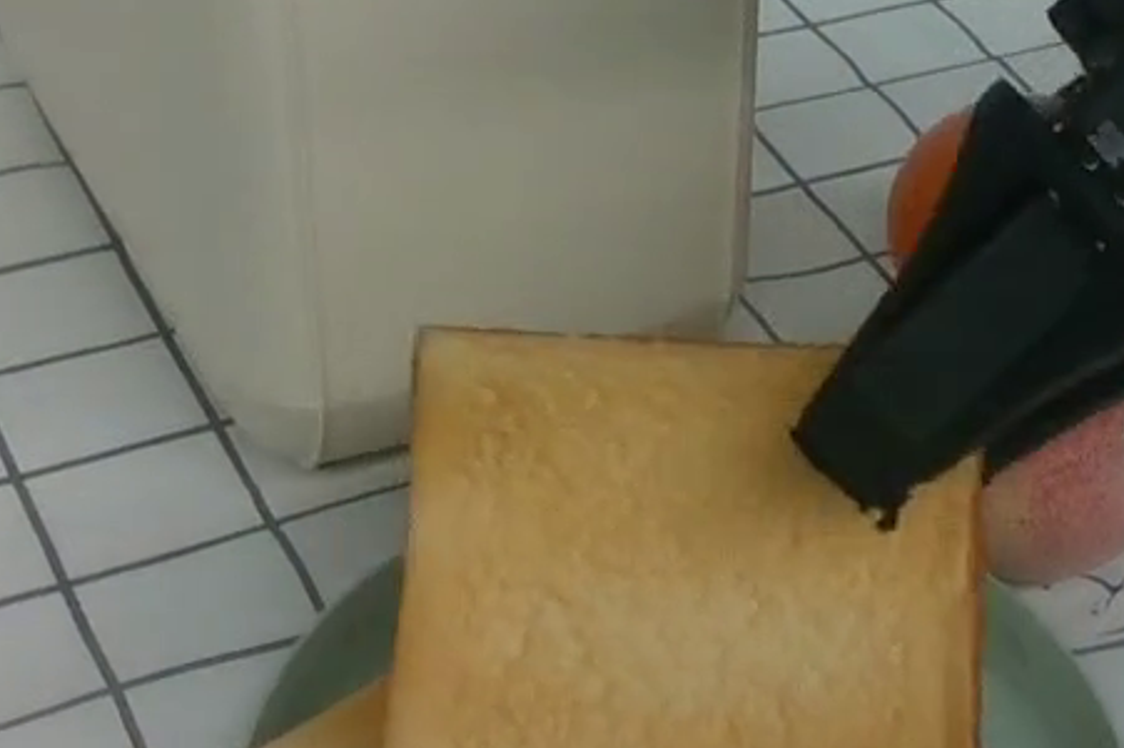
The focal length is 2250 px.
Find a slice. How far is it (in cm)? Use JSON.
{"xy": [689, 654], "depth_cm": 41.8}
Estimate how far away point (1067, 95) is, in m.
0.381
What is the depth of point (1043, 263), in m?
0.377
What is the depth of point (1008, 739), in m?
0.496
